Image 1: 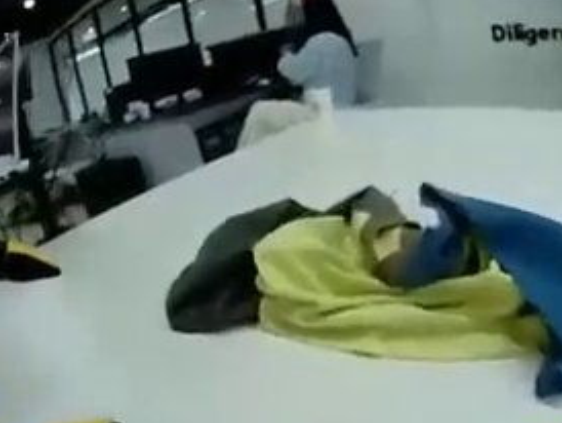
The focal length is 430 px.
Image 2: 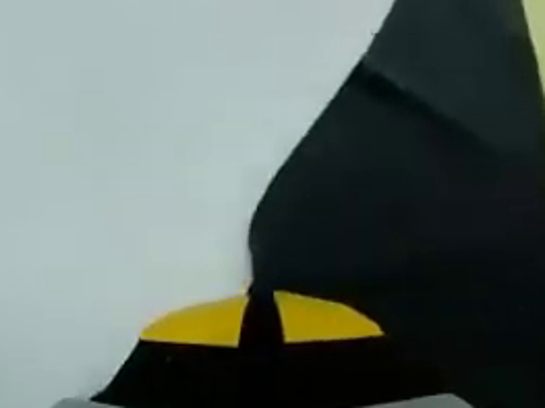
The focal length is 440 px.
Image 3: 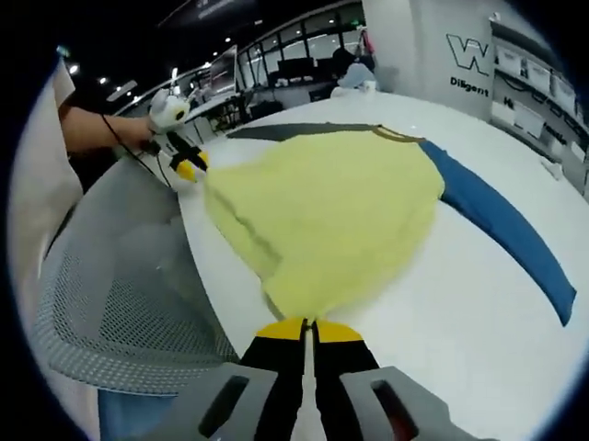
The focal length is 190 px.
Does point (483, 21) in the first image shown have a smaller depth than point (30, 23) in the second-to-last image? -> No.
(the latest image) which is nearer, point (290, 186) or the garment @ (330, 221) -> The garment @ (330, 221).
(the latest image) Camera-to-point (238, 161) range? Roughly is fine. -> 0.4 m.
